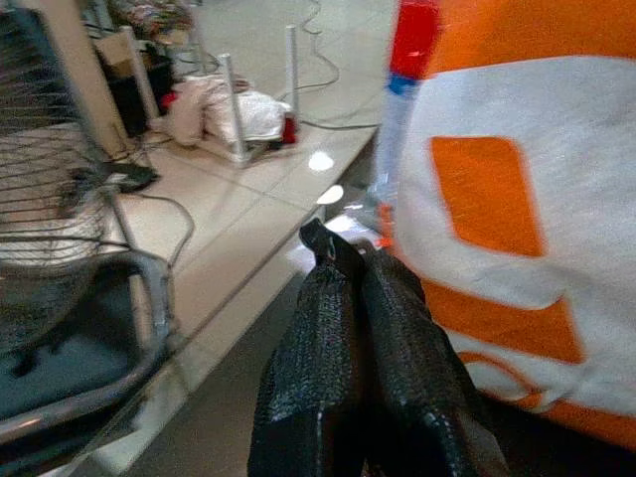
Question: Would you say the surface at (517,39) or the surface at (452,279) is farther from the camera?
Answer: The surface at (452,279)

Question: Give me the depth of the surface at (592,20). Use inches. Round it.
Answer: 5 in

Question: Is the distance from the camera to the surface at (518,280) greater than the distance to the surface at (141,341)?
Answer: No

